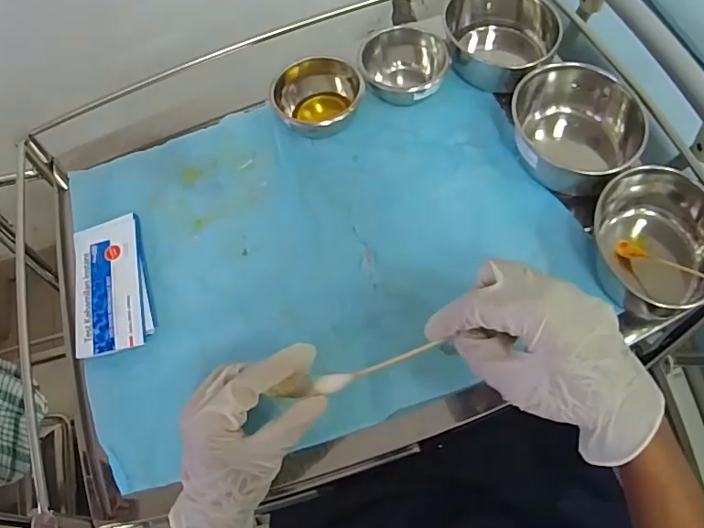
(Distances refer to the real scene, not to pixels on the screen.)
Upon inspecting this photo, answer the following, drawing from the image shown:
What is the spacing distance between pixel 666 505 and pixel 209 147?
1.600 ft

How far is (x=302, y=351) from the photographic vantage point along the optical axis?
0.36m

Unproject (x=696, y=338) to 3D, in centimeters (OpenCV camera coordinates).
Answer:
(46.1, 10.8, 64.0)

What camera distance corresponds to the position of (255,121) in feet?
1.74

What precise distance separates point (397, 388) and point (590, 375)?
15.2 centimetres

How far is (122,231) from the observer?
47.8cm

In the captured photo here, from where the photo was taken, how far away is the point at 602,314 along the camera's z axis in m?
0.31

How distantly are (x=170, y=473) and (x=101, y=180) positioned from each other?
0.30 metres

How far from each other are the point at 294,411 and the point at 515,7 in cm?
42.9

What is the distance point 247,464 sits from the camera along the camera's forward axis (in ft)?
1.11

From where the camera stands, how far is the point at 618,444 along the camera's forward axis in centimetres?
28.5

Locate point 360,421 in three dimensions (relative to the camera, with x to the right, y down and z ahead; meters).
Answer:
(0.008, 0.115, 0.399)

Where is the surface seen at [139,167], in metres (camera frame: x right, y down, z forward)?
(-0.210, -0.095, 0.524)

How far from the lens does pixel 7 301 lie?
1.34 metres

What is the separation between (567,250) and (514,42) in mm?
237

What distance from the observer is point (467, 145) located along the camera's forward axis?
1.615ft

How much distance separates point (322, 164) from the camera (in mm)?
502

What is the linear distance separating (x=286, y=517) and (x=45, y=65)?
124.8cm
